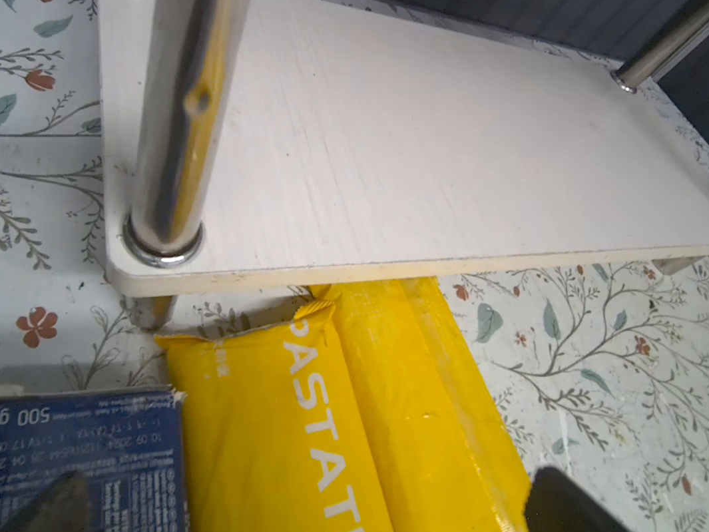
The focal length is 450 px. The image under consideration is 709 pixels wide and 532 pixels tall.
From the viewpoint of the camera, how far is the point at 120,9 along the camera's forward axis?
0.212 m

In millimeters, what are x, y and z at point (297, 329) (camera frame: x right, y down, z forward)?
(-28, 28, 215)

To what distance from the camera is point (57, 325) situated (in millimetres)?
192

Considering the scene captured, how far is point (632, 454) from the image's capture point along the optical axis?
316 mm

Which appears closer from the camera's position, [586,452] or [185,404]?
[185,404]

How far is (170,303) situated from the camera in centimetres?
20.3

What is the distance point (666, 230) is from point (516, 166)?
0.131 m

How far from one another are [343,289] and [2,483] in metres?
0.160

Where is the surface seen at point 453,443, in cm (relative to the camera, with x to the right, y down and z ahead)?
(4.6, 7.9, 22.6)

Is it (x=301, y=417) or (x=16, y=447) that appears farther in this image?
(x=301, y=417)

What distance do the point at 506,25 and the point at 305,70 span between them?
491mm

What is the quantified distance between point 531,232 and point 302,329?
14.6 centimetres

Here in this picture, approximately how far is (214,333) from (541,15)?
2.089ft

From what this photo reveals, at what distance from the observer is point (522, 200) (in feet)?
0.930

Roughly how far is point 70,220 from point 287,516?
16.9 cm

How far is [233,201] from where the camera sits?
0.188 metres

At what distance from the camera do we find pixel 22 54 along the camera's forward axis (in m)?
0.247

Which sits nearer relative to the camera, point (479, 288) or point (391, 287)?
point (391, 287)

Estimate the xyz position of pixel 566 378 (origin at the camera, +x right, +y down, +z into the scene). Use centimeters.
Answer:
(14.0, 7.0, 32.4)

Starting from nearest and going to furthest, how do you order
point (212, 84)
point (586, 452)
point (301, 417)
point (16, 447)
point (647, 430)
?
point (212, 84) < point (16, 447) < point (301, 417) < point (586, 452) < point (647, 430)

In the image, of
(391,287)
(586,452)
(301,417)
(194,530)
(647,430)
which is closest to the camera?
(194,530)

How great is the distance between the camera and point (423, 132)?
0.895 feet

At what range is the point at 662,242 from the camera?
33.5 centimetres
